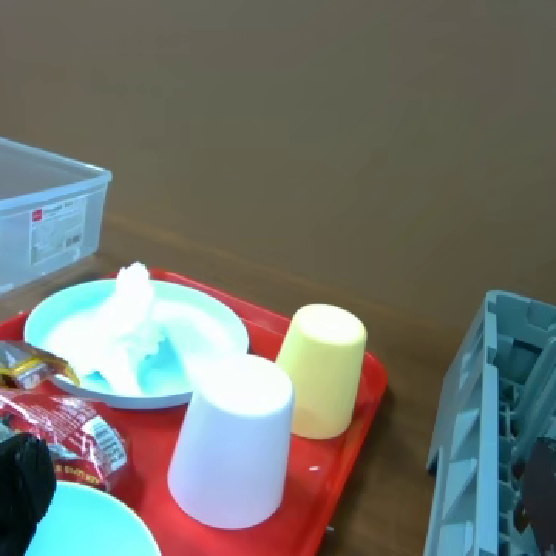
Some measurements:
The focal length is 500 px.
Q1. aligned with the yellow cup within 0.051 meters? Answer yes or no.
A1. No

Q2. Is the tool tip left of the dark red wrapper? Answer yes or no.
A2. No

